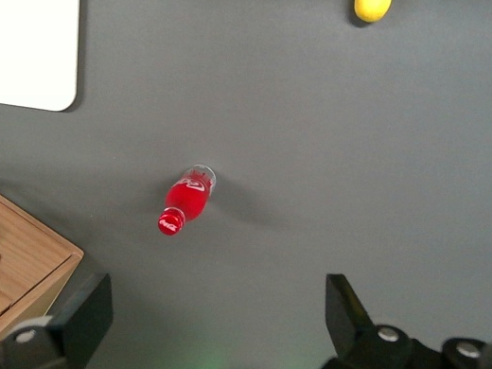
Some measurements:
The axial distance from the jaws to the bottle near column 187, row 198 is 0.315 m.
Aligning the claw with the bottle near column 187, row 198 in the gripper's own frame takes 0.056 m to the left and 0.041 m down.
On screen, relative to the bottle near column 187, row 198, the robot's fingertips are lower.
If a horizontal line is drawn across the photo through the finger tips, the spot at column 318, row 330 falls below it.
